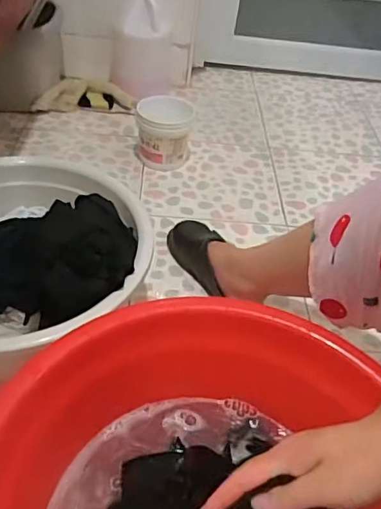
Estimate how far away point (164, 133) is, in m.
1.030
